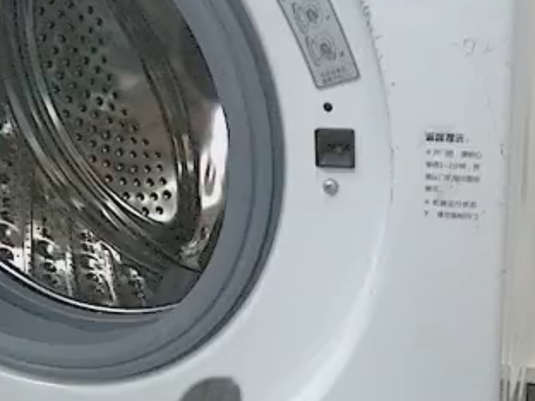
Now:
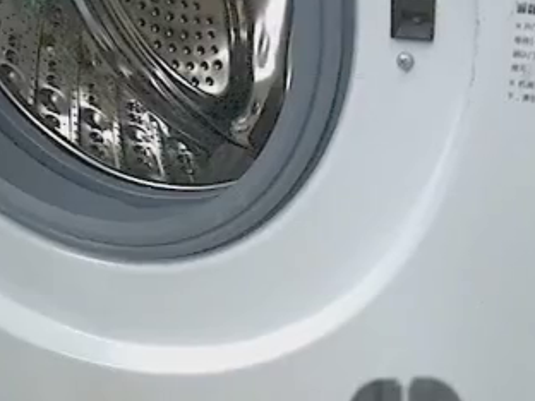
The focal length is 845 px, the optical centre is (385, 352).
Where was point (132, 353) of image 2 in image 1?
out of view
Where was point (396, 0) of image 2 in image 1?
[320, 134]
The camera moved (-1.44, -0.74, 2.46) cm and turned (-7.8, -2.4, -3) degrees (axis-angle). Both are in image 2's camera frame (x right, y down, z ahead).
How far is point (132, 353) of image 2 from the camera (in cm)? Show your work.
Same point in image 1: out of view, so can't triangulate
Estimated depth ≈ 59.9 cm
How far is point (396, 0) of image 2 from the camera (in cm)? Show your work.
Same point in image 1: (320, 134)
Lens distortion: small
With the camera's turn undone = (320, 134) rotated by (7.8, 2.4, 3) degrees = (368, 4)
Shift in x = 368 - 396 = -28 px
Pixels from centre = 368 - 385 = -17 px
Depth = (focal length * move right - pixels from centre * move ahead) / shift = (845 * (-1.44) - (-17) * 2.46) / (-28) = (-1216.8 - (-41.82)) / (-28) = -1174.98 / (-28) = 42.0 cm
